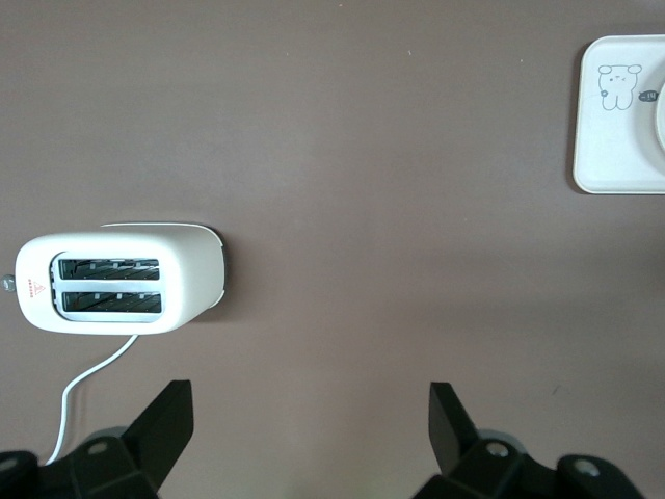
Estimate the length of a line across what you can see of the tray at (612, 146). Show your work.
Physical size ≈ 22.3 cm
Edge pixels: (618, 35), (618, 193)
Size in the image = 193 − 35 = 158 px
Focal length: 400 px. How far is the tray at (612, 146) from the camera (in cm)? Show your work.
Distance from the camera = focal length × physical size / size in the image = 400 × 22.3 / 158 = 56.5 cm
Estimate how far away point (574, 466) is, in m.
0.097
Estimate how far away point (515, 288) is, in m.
0.626
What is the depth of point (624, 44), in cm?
56.8
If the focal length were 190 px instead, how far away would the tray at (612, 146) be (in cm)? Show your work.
Distance from the camera = focal length × physical size / size in the image = 190 × 22.3 / 158 = 26.8 cm
